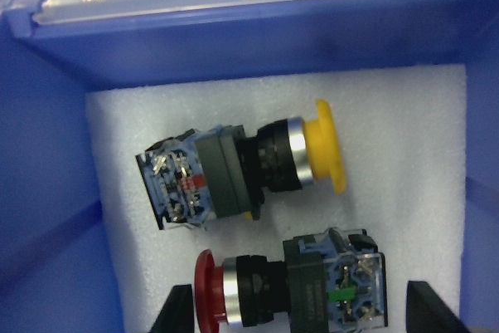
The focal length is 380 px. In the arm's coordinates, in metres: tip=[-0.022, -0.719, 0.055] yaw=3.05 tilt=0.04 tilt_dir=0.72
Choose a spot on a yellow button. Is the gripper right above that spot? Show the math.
Yellow button: at (241, 173)
Where the gripper would land: (297, 295)
Offset right in the image ≈ -0.021 m
Offset up in the image ≈ 0.053 m
Image right, in the arm's axes = (cos(yaw), sin(yaw)) = (cos(3.05), sin(3.05)) = (-0.996, 0.091)
Image up, in the arm's axes = (-sin(yaw), cos(yaw)) = (-0.091, -0.996)
Move = offset right × image right + offset up × image up = -0.021 × (-0.996, 0.091) + 0.053 × (-0.091, -0.996) = (0.016, -0.055) m
Target = tip + move = (-0.022, -0.719) + (0.016, -0.055) = (-0.006, -0.774) m
Length of the move = √(0.016² + (-0.055)²) = 0.057 m
Lined up (within 0.02 m)? 0.057 ≥ 0.02, so no
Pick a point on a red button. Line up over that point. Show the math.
Red button: at (290, 297)
Where the gripper would land: (297, 295)
Offset right in the image ≈ -0.003 m
Offset up in the image ≈ 0.001 m
Image right, in the arm's axes = (cos(yaw), sin(yaw)) = (cos(3.05), sin(3.05)) = (-0.996, 0.091)
Image up, in the arm's axes = (-sin(yaw), cos(yaw)) = (-0.091, -0.996)
Move = offset right × image right + offset up × image up = -0.003 × (-0.996, 0.091) + 0.001 × (-0.091, -0.996) = (0.003, -0.001) m
Target = tip + move = (-0.022, -0.719) + (0.003, -0.001) = (-0.019, -0.720) m
Length of the move = √(0.003² + (-0.001)²) = 0.003 m
Lined up before moving (within 0.02 m)? 0.003 < 0.02, so yes
